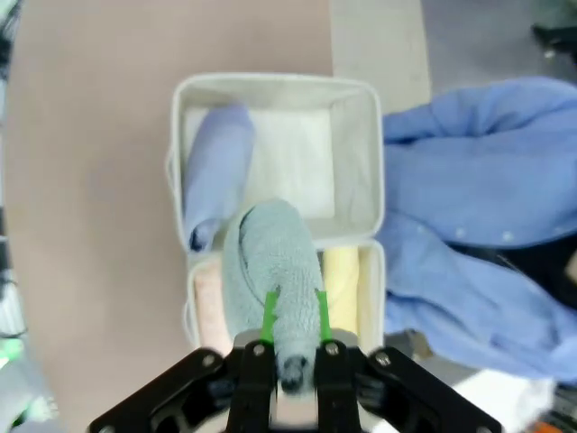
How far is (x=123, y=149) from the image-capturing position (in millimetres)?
463

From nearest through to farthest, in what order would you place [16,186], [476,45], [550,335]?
[550,335] → [16,186] → [476,45]

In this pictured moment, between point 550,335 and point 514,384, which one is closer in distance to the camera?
point 550,335

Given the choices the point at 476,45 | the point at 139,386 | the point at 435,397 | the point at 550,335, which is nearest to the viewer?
the point at 435,397

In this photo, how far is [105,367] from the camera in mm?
493

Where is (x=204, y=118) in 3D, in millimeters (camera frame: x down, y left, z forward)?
(-165, 133, 480)

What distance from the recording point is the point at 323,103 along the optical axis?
500mm

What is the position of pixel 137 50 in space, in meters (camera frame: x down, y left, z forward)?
(-0.284, 0.249, 0.443)

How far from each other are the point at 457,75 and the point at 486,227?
1.83 m

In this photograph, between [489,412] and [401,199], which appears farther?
[489,412]

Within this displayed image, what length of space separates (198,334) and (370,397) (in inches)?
14.87

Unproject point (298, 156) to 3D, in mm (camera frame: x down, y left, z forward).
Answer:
(-115, -15, 549)

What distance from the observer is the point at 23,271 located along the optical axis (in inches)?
16.75

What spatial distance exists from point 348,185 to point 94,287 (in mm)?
461

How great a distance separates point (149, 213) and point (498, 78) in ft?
8.19

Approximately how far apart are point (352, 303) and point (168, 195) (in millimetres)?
350

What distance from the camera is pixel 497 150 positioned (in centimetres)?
41.9

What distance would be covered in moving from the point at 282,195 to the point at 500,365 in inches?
19.55

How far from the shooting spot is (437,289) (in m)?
0.50

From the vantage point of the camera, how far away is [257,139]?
52.3cm

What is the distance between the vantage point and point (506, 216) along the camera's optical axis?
38.3cm

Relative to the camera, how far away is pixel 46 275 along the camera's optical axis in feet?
1.45

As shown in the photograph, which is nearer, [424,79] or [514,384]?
[514,384]
